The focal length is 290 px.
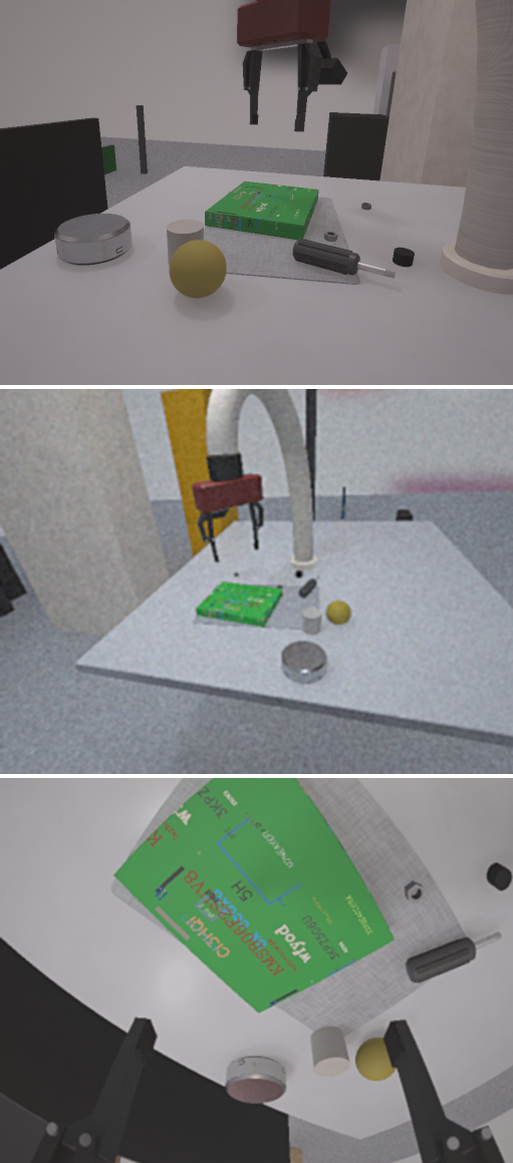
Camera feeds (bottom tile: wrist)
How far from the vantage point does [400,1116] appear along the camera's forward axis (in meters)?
0.539

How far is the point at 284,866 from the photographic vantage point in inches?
7.61

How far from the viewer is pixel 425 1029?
1.122 feet

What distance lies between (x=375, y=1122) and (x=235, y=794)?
66.2 cm

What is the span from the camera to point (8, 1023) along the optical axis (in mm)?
408

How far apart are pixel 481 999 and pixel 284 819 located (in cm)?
34.4

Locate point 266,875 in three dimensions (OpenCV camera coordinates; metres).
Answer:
(0.007, -0.067, 0.198)

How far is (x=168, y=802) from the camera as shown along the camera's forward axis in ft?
0.608

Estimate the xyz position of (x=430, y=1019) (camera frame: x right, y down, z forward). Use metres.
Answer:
(0.227, 0.066, 0.329)

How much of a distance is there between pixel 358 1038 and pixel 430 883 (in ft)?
0.704

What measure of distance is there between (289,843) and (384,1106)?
1.736 ft

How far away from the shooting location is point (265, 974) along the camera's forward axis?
0.838 ft

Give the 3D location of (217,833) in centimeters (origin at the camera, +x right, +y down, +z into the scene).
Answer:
(-2.8, -9.2, 17.9)

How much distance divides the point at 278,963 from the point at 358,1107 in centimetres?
40.4

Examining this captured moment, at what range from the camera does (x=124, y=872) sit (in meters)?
0.198

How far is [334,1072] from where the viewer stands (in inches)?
12.56

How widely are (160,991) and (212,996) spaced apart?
0.194 feet

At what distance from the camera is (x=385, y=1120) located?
54.6 centimetres
